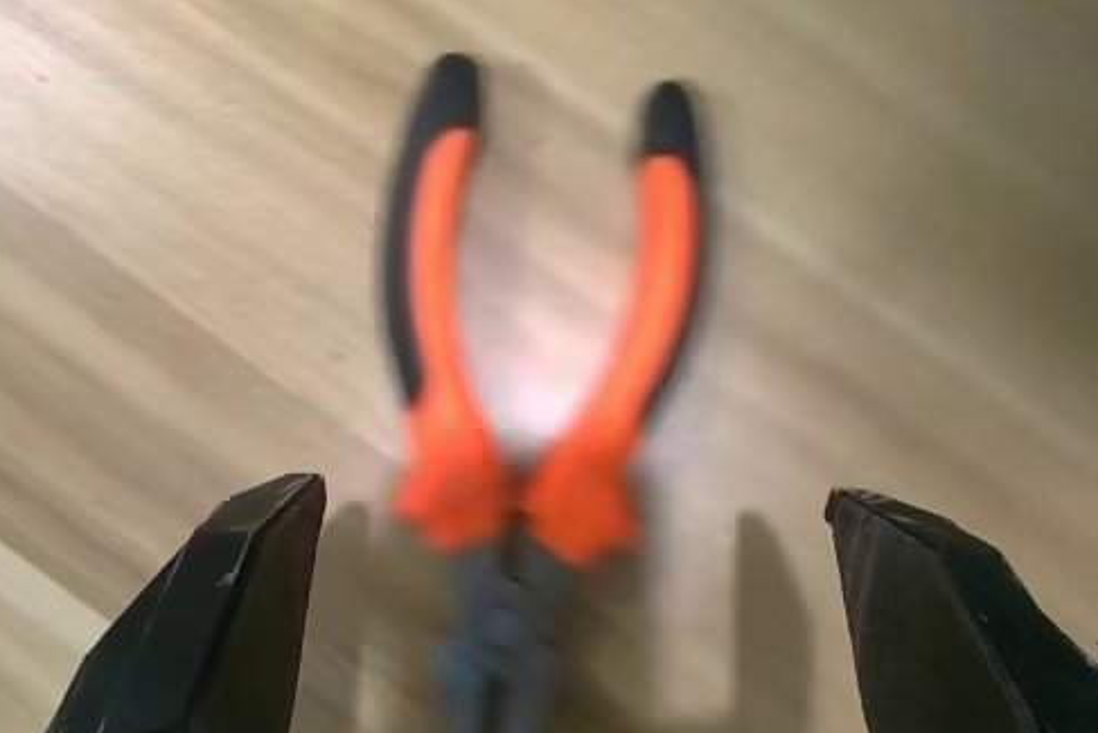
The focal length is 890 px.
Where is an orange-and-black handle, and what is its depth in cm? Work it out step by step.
Pixel: (580, 510)
Endpoints: (565, 561), (698, 130)
Apparent size = √((698 - 565)² + (561 - 130)²) = 451 px
Physical size ≈ 8.5 cm
Distance from the camera = focal length · physical size / apparent size = 890 · 8.5 / 451 = 16.8 cm
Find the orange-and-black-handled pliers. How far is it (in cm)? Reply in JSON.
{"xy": [521, 542], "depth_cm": 16.5}
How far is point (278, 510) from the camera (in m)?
0.109
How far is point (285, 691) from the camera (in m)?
0.107
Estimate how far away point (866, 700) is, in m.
0.115
